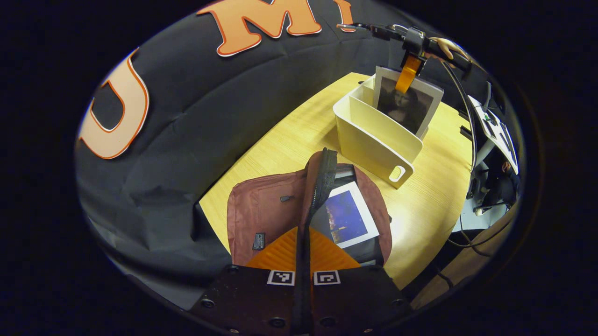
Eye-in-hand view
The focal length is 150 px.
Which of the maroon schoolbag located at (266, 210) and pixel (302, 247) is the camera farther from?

The maroon schoolbag located at (266, 210), it's more distant.

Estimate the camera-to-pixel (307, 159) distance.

I'd say 49.6 cm.

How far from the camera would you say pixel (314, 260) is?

8.6 cm or so.

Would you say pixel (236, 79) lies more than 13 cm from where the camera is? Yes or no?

Yes

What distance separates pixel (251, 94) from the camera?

Pixel (251, 94) sits about 37.7 cm away.

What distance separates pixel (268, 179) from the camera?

The depth is 37.5 cm.

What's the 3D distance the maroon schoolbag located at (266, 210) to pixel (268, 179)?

I'd say 8.9 cm.

